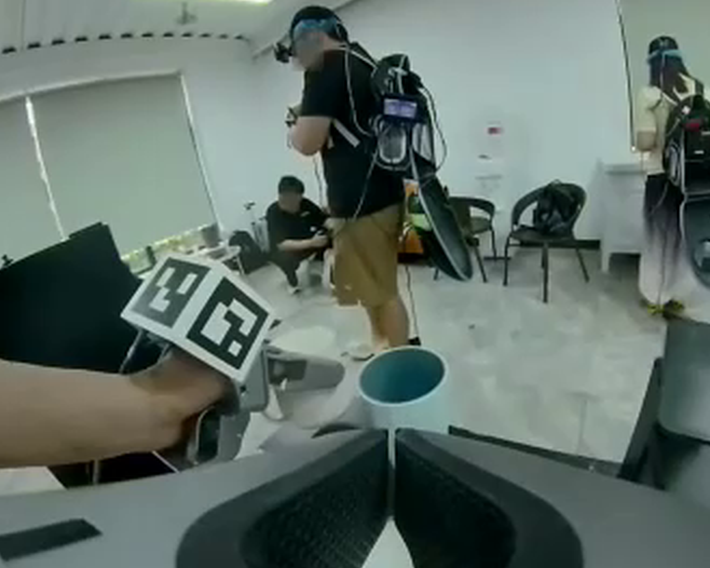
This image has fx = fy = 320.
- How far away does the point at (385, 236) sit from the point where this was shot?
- approximately 1.251 m
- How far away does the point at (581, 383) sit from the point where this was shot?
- approximately 1.201 m
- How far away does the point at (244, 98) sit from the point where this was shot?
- approximately 3.566 m
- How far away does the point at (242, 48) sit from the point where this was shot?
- approximately 3.344 m
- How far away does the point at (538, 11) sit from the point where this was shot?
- approximately 1.769 m
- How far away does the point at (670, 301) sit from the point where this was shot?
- approximately 1.331 m
